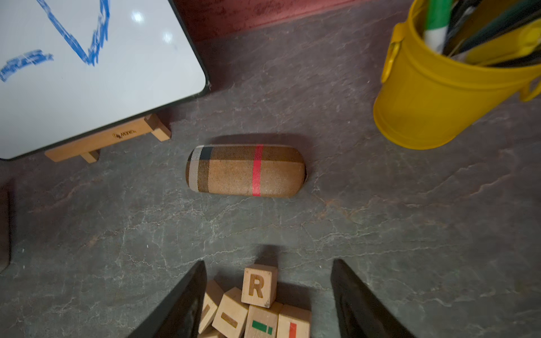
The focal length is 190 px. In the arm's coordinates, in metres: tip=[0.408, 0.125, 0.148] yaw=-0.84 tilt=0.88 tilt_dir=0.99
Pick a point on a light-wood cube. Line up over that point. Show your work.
Light-wood cube: pixel (230, 319)
Spot straight below the gripper: (302, 259)
Gap right in the image ≈ -0.072 m
Gap up in the image ≈ -0.052 m
Image right, in the arm's axes = (cos(yaw), sin(yaw)) = (cos(-0.84), sin(-0.84)) = (0.667, -0.745)
Image up, in the arm's axes = (-sin(yaw), cos(yaw)) = (0.745, 0.667)
Move = gap right * image right + gap up * image up = -0.072 * (0.667, -0.745) + (-0.052) * (0.745, 0.667) = (-0.087, 0.019) m
Target = tip + move = (0.408, 0.125) + (-0.087, 0.019) = (0.321, 0.144) m
Length of the move = sqrt((-0.087)^2 + 0.019^2) = 0.089 m
Lined up before the move (within 0.02 m)? 0.089 >= 0.02, so no
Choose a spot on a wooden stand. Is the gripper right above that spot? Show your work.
Wooden stand: pixel (87, 146)
Spot straight below the gripper: (302, 259)
Gap right in the image ≈ -0.314 m
Gap up in the image ≈ 0.144 m
Image right, in the arm's axes = (cos(yaw), sin(yaw)) = (cos(-0.84), sin(-0.84)) = (0.667, -0.745)
Image up, in the arm's axes = (-sin(yaw), cos(yaw)) = (0.745, 0.667)
Move = gap right * image right + gap up * image up = -0.314 * (0.667, -0.745) + 0.144 * (0.745, 0.667) = (-0.102, 0.330) m
Target = tip + move = (0.408, 0.125) + (-0.102, 0.330) = (0.306, 0.455) m
Length of the move = sqrt((-0.102)^2 + 0.330^2) = 0.345 m
Lined up (within 0.02 m)? 0.345 >= 0.02, so no
